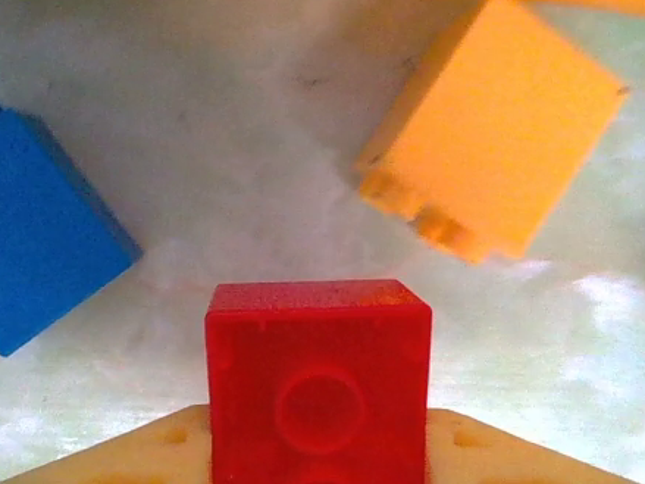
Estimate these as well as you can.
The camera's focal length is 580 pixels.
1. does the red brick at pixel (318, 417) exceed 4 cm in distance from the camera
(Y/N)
Y
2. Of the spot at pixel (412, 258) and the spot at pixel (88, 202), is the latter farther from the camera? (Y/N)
N
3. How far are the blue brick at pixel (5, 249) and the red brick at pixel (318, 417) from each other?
7.4 cm
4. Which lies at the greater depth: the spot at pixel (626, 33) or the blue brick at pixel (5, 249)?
the spot at pixel (626, 33)
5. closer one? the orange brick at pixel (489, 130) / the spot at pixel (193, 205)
the orange brick at pixel (489, 130)
